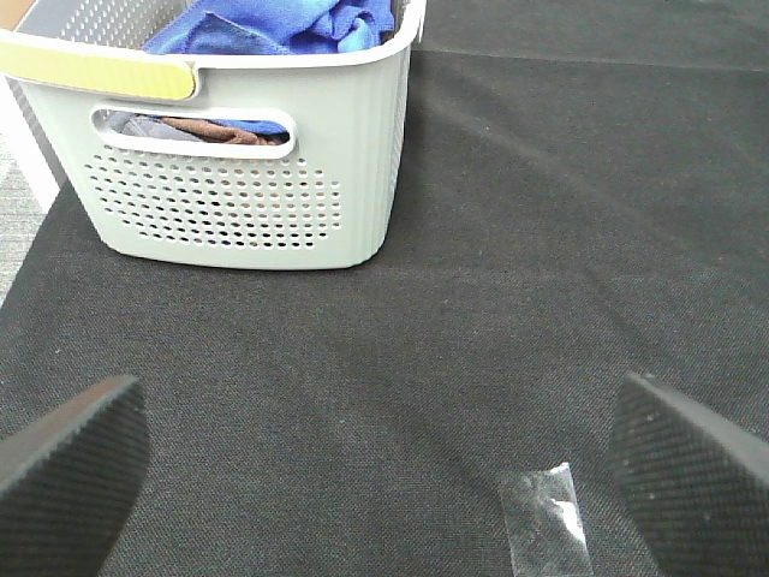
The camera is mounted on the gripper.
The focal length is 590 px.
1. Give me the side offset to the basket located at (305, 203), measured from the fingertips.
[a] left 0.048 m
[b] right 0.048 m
[a] left 0.048 m
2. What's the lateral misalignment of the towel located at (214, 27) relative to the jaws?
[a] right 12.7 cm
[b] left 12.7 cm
[b] left 12.7 cm
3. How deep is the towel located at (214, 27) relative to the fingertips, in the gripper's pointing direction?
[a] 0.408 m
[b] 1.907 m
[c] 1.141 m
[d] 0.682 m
[a] 0.408 m
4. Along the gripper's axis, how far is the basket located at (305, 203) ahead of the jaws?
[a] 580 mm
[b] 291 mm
[b] 291 mm
